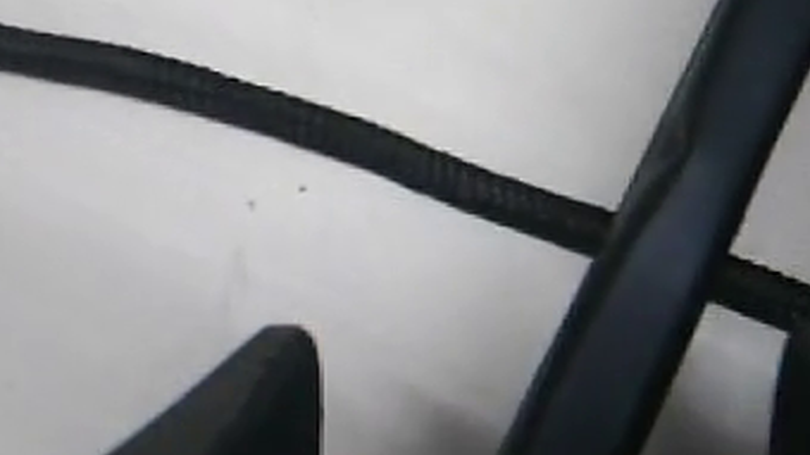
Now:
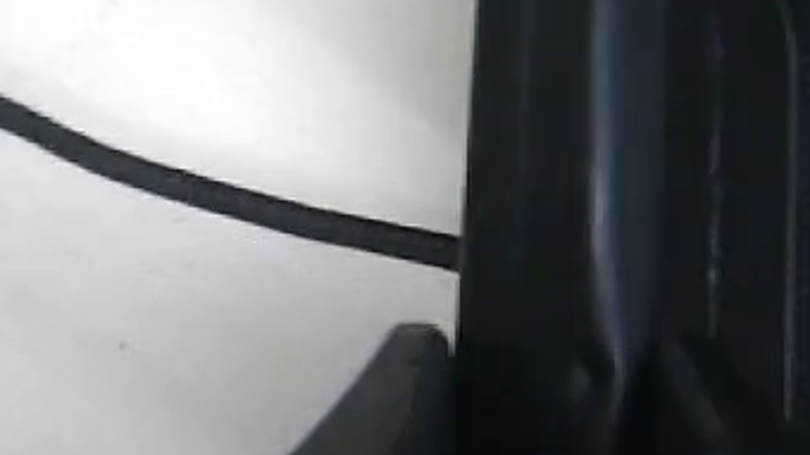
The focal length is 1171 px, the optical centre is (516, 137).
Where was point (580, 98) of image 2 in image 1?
moved
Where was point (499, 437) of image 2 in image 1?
moved
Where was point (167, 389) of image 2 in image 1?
out of view
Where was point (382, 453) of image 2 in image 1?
on the gripper
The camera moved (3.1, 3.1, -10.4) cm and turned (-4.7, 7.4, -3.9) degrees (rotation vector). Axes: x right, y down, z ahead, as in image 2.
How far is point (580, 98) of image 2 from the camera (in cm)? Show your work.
In image 1: it moved, so can't triangulate
Depth: about 10.9 cm
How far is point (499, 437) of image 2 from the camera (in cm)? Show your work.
In image 1: it moved, so can't triangulate
Depth: about 10.7 cm
